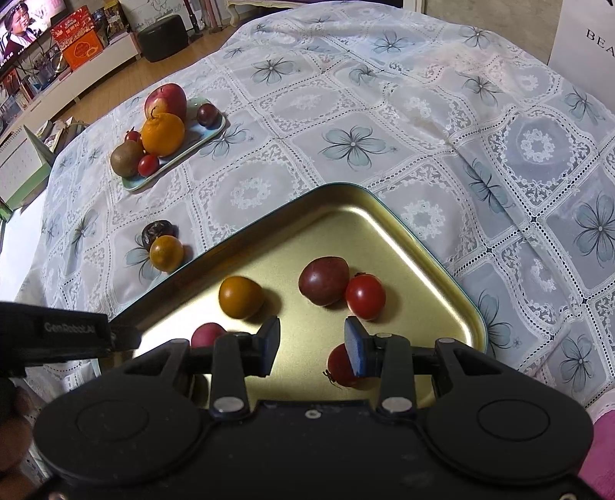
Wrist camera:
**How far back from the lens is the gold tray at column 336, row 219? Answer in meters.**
Estimated at 0.276 meters.

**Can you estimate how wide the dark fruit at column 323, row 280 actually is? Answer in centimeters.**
Approximately 4.0 centimeters.

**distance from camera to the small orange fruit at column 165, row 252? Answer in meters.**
Approximately 0.263 meters.

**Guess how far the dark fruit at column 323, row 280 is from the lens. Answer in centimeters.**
It's roughly 22.2 centimeters from the lens.

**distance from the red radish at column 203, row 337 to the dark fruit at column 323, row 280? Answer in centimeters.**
approx 10.6 centimeters

